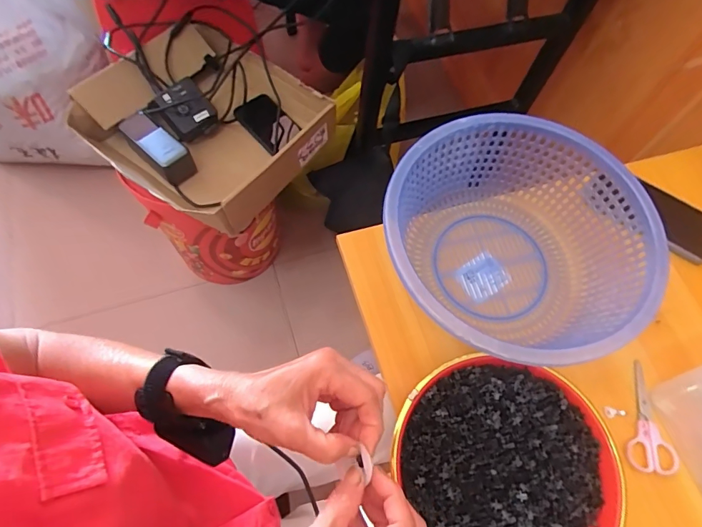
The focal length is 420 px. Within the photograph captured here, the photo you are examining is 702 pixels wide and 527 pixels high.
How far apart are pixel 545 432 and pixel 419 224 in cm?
26.9

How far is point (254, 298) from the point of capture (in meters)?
1.02

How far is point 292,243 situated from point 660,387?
79.6cm

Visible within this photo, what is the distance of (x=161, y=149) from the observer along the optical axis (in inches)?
26.67

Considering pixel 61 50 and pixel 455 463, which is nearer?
pixel 455 463

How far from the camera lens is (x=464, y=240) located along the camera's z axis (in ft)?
1.74

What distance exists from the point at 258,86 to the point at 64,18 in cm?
46.4

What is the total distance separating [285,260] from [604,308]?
753mm

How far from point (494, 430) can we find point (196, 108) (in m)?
0.64

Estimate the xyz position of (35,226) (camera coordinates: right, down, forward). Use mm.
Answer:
(-920, -108, 1242)

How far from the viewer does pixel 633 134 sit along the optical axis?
2.554 feet

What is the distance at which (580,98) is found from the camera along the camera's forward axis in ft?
2.88

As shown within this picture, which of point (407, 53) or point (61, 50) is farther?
point (61, 50)

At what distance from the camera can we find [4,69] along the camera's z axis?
32.44 inches

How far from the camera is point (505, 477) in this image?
0.40 meters

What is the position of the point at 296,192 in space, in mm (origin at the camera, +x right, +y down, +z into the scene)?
(-130, -169, 1015)

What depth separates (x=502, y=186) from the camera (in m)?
0.55

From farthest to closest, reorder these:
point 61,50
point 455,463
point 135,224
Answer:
point 135,224, point 61,50, point 455,463

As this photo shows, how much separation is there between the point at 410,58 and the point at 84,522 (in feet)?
2.29

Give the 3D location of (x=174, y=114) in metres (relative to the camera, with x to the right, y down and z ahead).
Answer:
(-0.287, -0.242, 0.698)

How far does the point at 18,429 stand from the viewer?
232mm

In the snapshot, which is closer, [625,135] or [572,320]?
[572,320]

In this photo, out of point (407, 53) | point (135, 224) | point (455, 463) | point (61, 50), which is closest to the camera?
point (455, 463)
